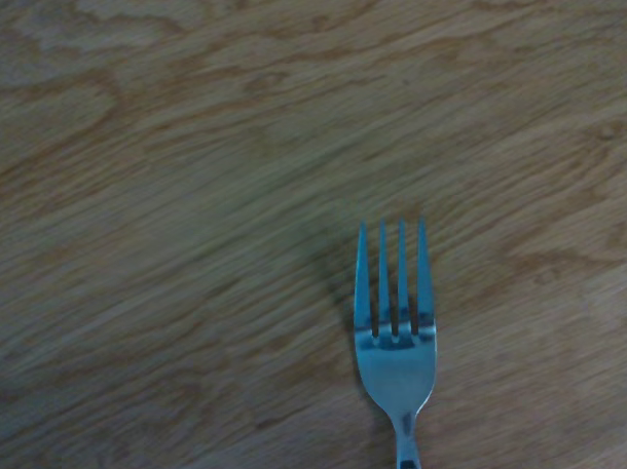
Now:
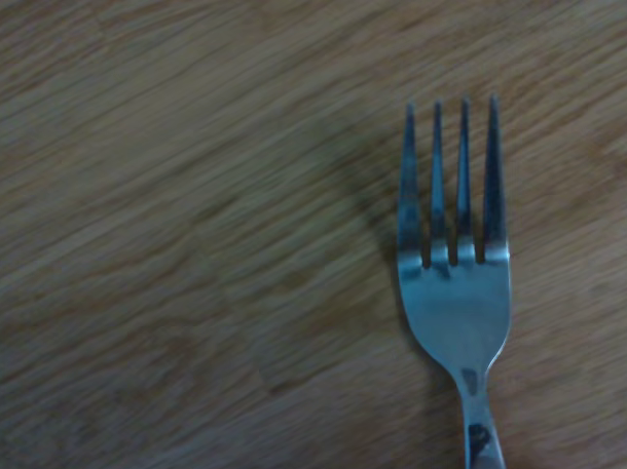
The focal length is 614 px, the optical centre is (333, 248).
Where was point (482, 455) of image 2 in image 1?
out of view
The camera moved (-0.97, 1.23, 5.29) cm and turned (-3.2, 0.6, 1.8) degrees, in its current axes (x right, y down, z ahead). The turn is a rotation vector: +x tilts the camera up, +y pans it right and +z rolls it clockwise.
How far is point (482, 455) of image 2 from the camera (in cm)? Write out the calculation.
In image 1: out of view, so can't triangulate
Depth by eye ≈ 13.2 cm
